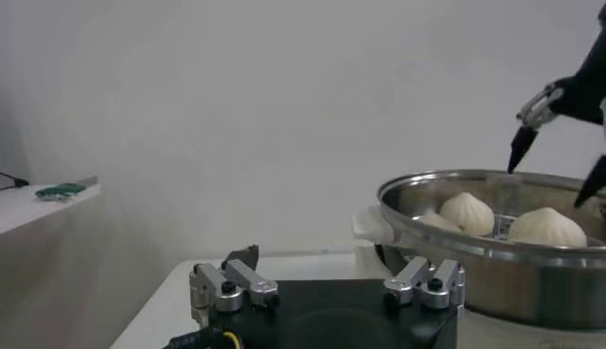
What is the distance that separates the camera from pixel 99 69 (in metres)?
0.67

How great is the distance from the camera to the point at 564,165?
0.70 metres

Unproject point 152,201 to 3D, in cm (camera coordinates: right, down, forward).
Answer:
(-35.4, 5.1, 73.4)

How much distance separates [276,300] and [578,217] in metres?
0.47

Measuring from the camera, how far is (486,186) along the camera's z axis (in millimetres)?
492

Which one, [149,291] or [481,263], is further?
[149,291]

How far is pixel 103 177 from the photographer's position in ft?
2.38

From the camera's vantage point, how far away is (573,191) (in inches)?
16.92

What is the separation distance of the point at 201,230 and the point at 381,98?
1.677 ft

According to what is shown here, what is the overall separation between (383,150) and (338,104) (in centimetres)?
14.1

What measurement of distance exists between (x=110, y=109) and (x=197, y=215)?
0.992ft

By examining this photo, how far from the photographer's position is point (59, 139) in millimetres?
706

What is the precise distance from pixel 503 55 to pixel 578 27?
0.15 meters

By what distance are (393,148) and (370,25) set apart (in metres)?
0.26

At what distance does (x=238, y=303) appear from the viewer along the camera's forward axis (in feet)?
0.50

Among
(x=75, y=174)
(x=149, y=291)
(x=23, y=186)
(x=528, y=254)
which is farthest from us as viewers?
(x=149, y=291)

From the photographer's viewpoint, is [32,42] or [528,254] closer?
[528,254]

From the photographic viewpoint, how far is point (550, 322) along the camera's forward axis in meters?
0.26

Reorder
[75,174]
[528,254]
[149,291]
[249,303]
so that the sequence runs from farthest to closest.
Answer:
[149,291]
[75,174]
[528,254]
[249,303]

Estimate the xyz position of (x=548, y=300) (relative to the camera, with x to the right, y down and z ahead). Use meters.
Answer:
(0.203, 0.099, 0.256)

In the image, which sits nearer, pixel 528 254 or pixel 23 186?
pixel 528 254

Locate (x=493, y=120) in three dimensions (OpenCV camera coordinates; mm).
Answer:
(410, -126, 666)

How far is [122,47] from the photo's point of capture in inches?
25.70
